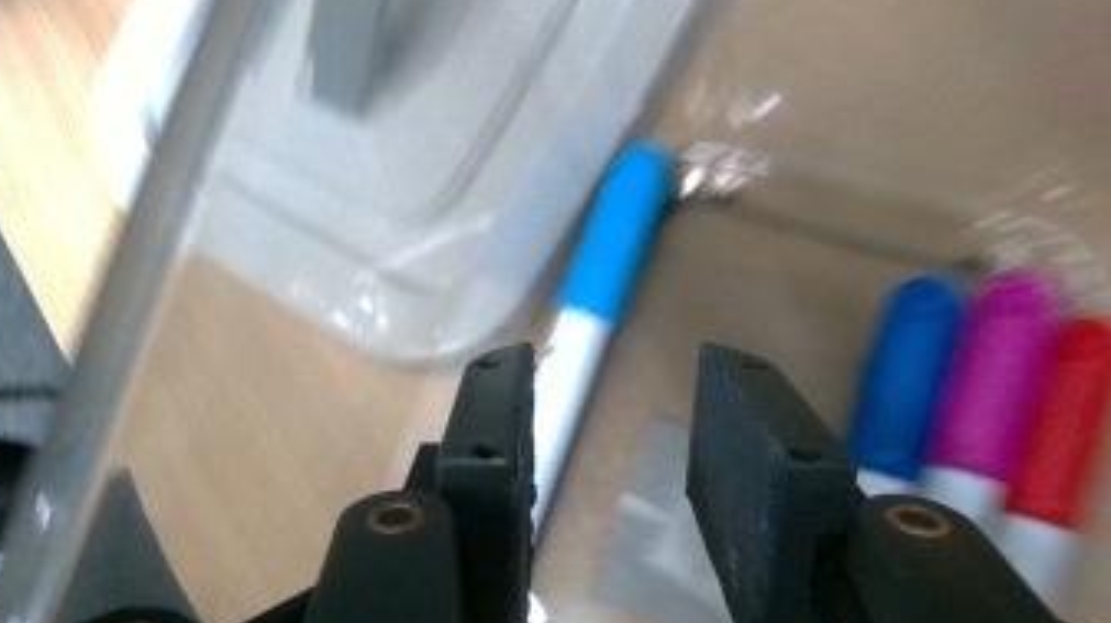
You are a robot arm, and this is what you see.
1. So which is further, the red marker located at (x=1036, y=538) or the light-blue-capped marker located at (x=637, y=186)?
the light-blue-capped marker
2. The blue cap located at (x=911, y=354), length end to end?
46 mm
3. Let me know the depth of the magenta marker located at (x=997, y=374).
156 mm
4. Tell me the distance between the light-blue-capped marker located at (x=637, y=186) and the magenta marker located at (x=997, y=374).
94 mm
